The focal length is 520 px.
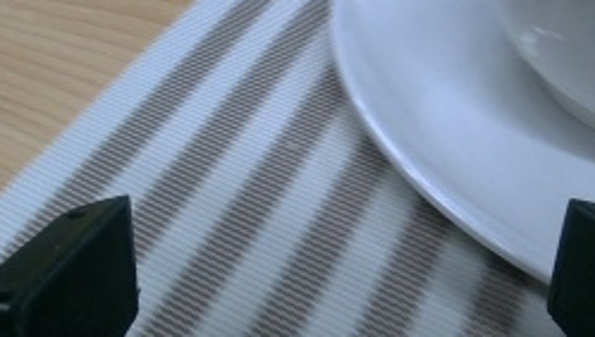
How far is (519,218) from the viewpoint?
0.438 ft

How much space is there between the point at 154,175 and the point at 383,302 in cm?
7.4

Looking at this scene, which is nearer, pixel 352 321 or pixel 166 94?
pixel 352 321

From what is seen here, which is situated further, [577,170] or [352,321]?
[577,170]

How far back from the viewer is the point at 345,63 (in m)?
0.153

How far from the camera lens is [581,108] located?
0.151m

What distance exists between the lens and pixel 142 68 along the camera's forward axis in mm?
178

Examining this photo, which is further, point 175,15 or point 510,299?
point 175,15

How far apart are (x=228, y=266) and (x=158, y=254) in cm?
1.9

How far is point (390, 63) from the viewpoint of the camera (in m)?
0.165

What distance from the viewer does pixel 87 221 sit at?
8.3 centimetres

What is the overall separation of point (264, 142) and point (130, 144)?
40mm

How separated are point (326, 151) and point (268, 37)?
5.6cm

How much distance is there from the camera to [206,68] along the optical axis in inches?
7.00

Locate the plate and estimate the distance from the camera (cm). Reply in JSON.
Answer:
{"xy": [431, 120], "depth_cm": 15.5}

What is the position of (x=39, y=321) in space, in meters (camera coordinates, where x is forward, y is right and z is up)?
(0.064, -0.033, -0.019)

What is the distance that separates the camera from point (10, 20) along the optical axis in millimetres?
193

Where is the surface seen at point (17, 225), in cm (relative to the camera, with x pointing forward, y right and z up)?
(13.9, -7.6, -1.6)
